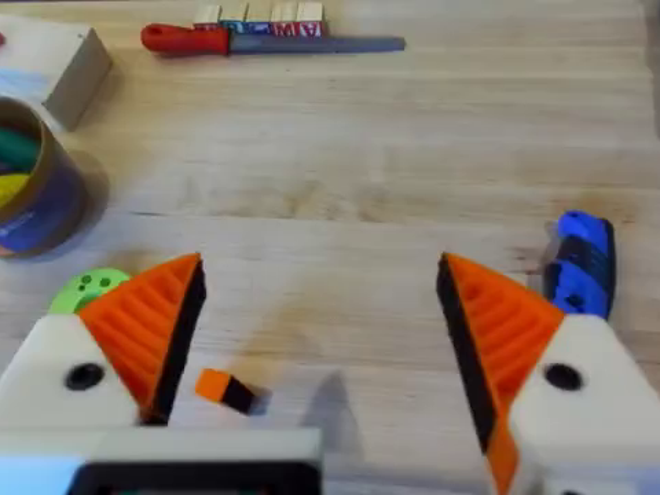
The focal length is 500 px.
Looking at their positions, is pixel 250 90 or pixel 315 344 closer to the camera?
pixel 315 344

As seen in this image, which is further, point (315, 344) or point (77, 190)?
point (77, 190)

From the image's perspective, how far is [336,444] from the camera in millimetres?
405

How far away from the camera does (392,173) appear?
0.508 m

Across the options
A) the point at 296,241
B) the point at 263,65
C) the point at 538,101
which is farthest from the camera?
the point at 263,65

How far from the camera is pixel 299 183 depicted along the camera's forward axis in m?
0.510

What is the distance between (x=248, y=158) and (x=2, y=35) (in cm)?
32.3

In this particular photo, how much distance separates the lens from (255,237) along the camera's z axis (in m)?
0.488

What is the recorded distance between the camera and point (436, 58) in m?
0.568

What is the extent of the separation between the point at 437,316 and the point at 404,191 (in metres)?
0.130

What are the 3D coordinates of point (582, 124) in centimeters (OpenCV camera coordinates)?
(25.5, -12.5, 51.7)

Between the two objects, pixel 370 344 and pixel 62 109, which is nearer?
pixel 370 344

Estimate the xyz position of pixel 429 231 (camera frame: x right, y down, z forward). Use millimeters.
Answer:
(94, -15, 478)

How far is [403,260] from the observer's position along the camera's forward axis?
1.535 feet

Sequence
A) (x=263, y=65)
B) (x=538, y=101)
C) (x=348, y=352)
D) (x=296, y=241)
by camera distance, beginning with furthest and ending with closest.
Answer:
(x=263, y=65)
(x=538, y=101)
(x=296, y=241)
(x=348, y=352)

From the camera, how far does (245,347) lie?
0.443 m

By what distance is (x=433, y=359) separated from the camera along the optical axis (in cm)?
42.8

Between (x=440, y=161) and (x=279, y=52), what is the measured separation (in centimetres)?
23.6

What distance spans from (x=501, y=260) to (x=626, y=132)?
0.195m

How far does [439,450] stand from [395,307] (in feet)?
0.395

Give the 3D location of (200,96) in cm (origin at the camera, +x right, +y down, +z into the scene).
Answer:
(-14.9, -17.3, 56.8)

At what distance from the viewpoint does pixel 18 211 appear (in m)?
0.421

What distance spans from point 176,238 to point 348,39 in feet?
0.992
